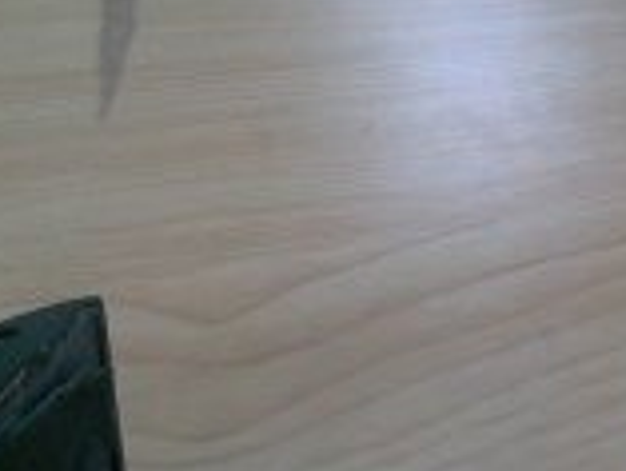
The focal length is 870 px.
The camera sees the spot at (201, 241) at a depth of 17.6 cm.
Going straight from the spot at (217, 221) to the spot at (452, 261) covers 4.8 cm.
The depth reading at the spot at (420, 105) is 20.3 cm.
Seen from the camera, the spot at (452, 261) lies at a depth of 16.7 cm.
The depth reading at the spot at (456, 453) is 13.6 cm.
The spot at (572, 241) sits 16.8 cm from the camera.
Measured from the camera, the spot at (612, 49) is 21.4 cm away.
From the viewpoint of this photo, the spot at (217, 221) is 18.0 cm away.
